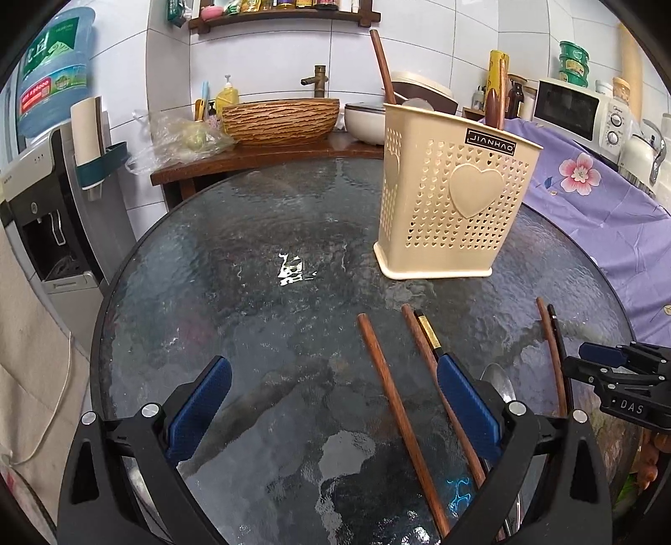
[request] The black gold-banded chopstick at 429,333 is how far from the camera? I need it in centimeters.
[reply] The camera is 18.7 centimeters from the black gold-banded chopstick at 429,333.
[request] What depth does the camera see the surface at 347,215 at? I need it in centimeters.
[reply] Estimated at 34.4 centimeters.
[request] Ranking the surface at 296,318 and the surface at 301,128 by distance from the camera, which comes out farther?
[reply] That's the surface at 301,128.
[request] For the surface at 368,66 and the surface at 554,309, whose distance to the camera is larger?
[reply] The surface at 368,66.
